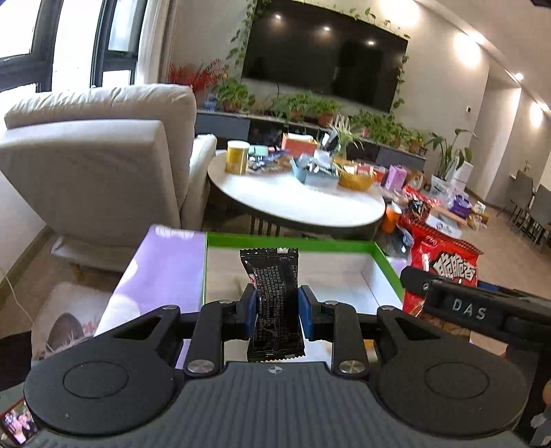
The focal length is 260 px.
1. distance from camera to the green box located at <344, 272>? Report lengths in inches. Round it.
The green box located at <344, 272> sits about 17 inches away.
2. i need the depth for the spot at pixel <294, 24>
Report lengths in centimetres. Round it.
180 centimetres from the camera.
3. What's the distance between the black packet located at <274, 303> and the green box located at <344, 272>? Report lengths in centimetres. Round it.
~31 centimetres
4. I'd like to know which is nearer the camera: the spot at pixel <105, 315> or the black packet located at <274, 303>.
The black packet located at <274, 303> is closer.
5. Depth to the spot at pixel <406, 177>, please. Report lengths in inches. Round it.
The spot at pixel <406, 177> sits about 96 inches away.
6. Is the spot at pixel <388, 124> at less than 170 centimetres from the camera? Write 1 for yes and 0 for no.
0
